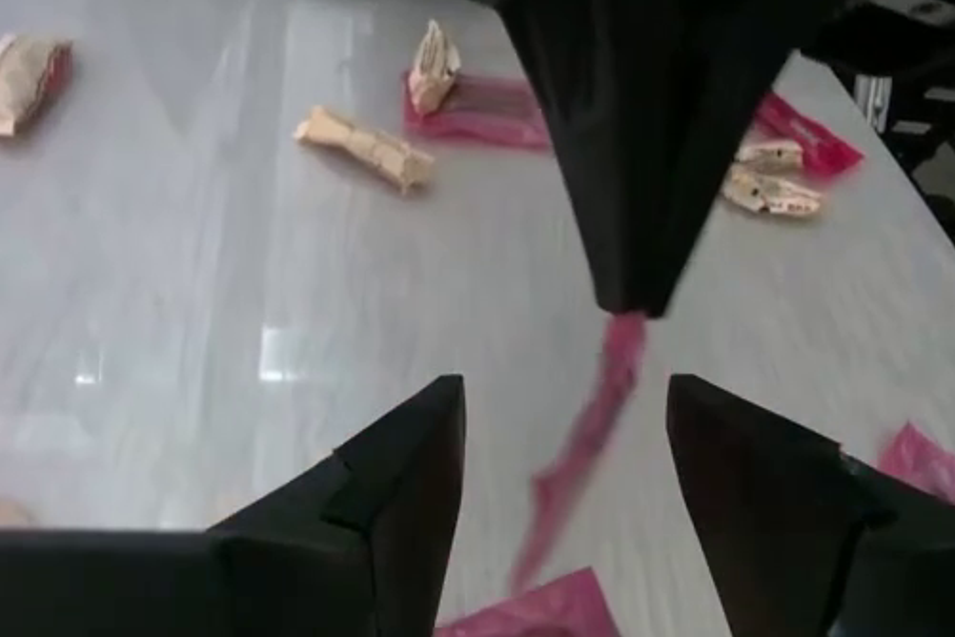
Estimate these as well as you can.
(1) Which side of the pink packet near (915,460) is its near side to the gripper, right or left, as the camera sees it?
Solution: left
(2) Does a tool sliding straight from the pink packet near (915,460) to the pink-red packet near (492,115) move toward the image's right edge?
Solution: no
